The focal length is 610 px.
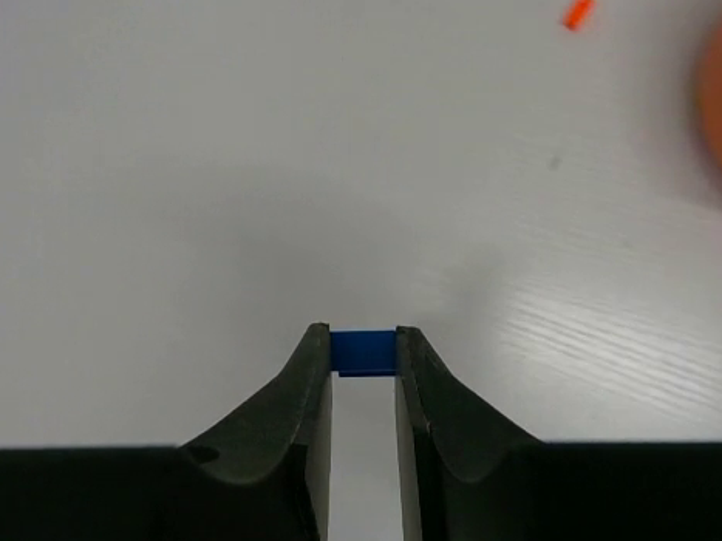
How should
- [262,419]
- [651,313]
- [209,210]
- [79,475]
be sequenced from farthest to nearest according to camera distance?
1. [209,210]
2. [651,313]
3. [262,419]
4. [79,475]

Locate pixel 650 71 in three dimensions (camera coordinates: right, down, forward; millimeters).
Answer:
(155, -107, 317)

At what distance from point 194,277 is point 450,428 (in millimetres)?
294

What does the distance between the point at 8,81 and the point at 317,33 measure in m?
0.203

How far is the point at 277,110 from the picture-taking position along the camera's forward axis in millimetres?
353

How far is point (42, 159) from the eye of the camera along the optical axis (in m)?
0.378

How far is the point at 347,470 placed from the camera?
1.099ft

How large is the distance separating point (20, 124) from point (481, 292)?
0.993ft

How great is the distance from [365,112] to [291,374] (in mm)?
260

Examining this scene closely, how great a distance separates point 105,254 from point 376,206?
16.6cm

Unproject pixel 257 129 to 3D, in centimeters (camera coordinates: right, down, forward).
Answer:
(-6.0, -8.3, 35.4)

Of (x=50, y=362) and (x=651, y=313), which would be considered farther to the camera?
(x=50, y=362)

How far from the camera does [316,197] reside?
346mm

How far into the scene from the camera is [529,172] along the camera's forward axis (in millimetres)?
326

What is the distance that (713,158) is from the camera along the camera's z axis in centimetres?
30.9

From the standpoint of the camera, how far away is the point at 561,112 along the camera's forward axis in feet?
1.064

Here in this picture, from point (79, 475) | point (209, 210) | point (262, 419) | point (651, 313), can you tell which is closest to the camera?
point (79, 475)

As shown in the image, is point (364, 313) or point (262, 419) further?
point (364, 313)

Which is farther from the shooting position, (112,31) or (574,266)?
(112,31)

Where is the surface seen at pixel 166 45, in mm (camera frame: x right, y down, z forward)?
(-119, -137, 367)

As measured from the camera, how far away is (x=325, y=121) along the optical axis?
0.347 meters

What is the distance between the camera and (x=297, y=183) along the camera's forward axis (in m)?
0.348

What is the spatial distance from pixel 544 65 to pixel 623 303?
135 mm
